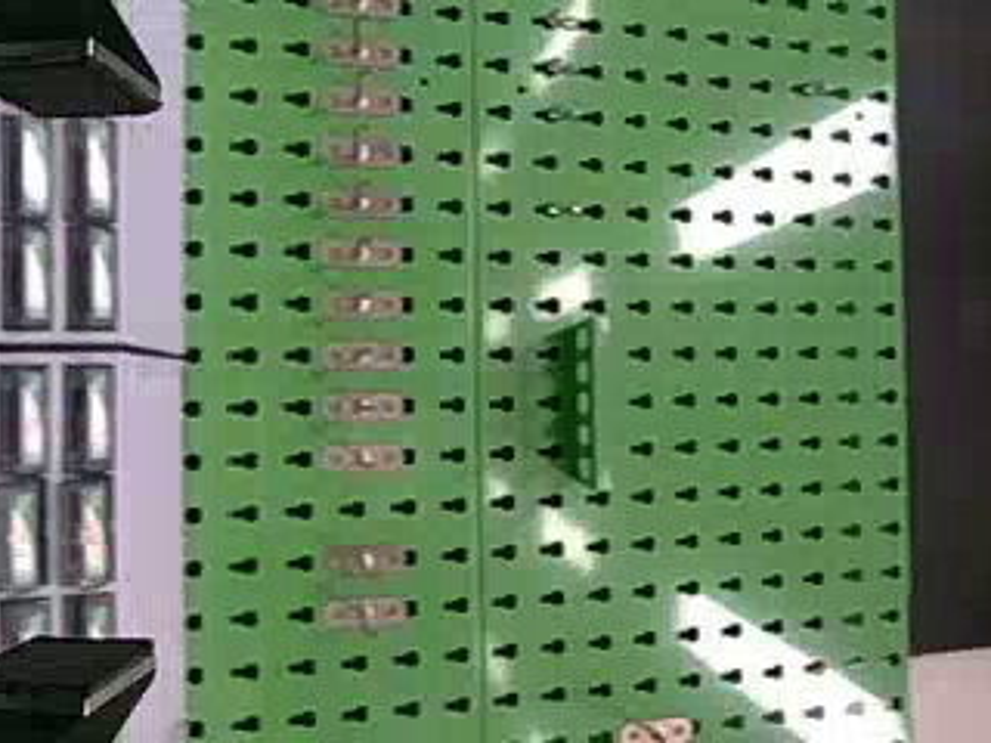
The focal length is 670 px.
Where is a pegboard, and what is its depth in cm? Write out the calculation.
Location: (586, 221)
Endpoints: (190, 371), (902, 371)
Size in the image = 902 - 190 = 712 px
Real size ≈ 75.7 cm
Distance = focal length × real size / size in the image = 670 × 75.7 / 712 = 71.2 cm
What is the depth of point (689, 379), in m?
0.708
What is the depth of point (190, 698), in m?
0.613
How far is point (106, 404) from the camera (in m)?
0.461
